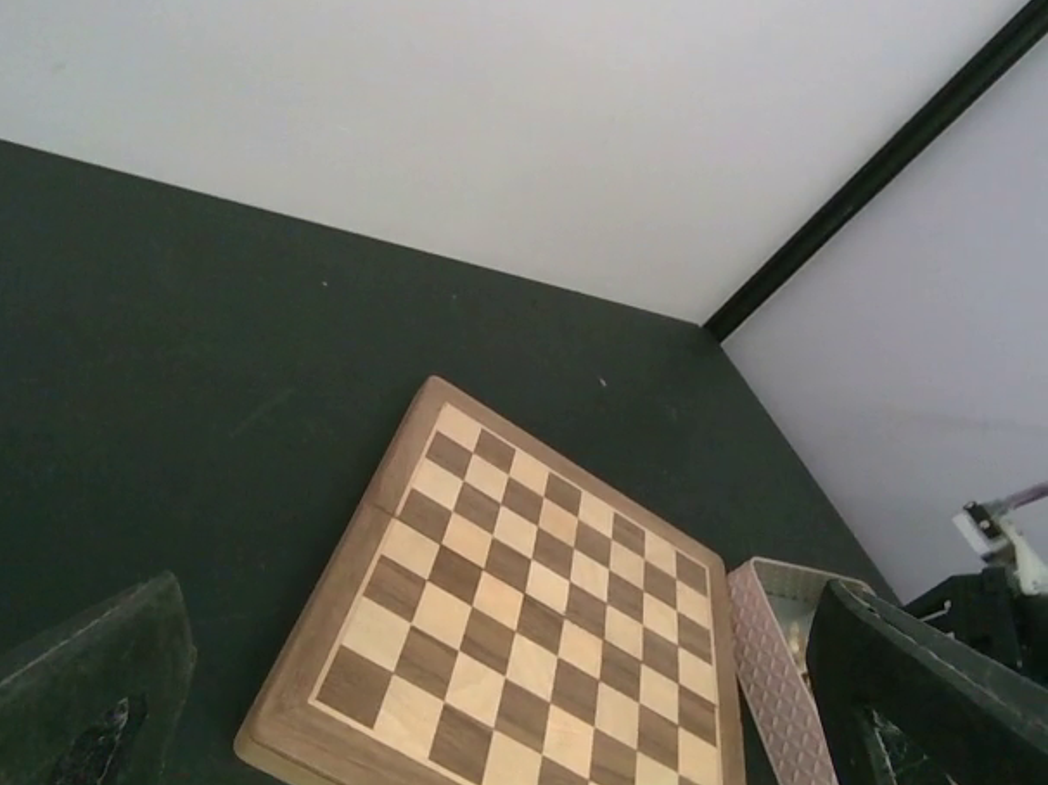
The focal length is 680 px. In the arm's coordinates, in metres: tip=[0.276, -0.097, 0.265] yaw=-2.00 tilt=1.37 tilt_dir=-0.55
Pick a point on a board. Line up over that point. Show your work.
Board: pixel (512, 637)
Going straight down, the gripper lands: below the picture
Gap right in the picture ≈ 0.141 m
Gap up in the picture ≈ 0.160 m
Picture right, in the arm's axes = (cos(yaw), sin(yaw)) = (cos(-2.00), sin(-2.00)) = (-0.416, -0.909)
Picture up, in the arm's axes = (-sin(yaw), cos(yaw)) = (0.909, -0.416)
Move = gap right × picture right + gap up × picture up = 0.141 × (-0.416, -0.909) + 0.160 × (0.909, -0.416) = (0.087, -0.195) m
Target = tip + move = (0.276, -0.097) + (0.087, -0.195) = (0.363, -0.292) m
Distance to move = √(0.087² + (-0.195)²) = 0.214 m
Lined up before the move (within 0.02 m)? 0.214 ≥ 0.02, so no
